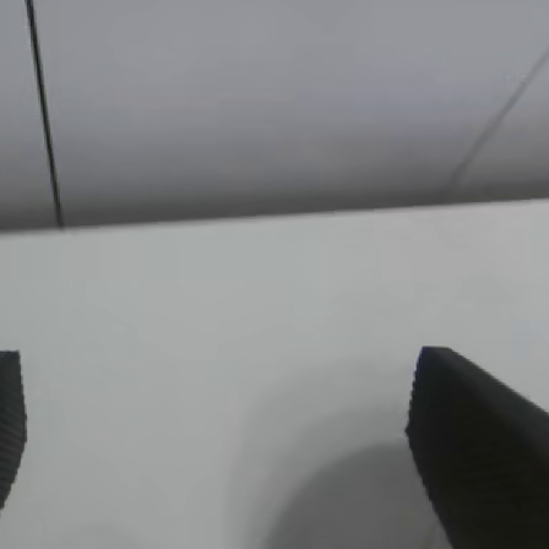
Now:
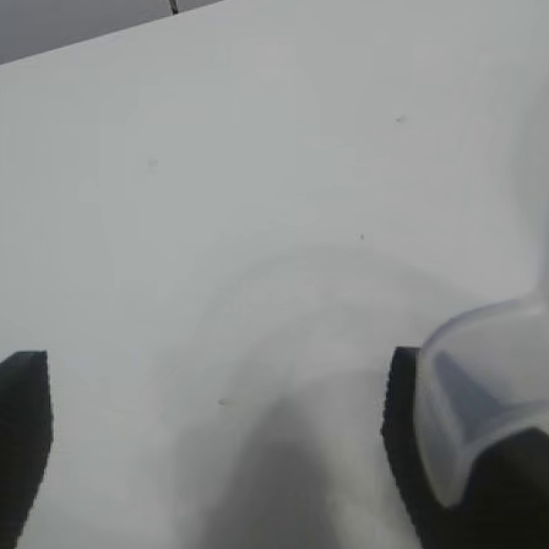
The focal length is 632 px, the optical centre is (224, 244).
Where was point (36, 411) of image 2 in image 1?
on the gripper
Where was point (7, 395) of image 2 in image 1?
on the gripper
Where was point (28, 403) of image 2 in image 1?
on the gripper
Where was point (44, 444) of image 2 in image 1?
on the gripper
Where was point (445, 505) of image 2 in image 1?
on the gripper
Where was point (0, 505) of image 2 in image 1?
on the gripper
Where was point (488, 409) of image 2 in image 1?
on the gripper
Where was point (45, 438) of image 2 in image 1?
on the gripper
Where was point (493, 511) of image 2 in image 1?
on the gripper
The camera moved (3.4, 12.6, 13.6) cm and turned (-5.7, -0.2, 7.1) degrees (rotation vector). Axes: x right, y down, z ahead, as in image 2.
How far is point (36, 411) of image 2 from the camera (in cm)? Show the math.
In image 1: it moves with the camera, so can't triangulate
Estimated depth: about 11.4 cm
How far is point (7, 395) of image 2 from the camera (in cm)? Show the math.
In image 1: it moves with the camera, so can't triangulate
Estimated depth: about 10.1 cm
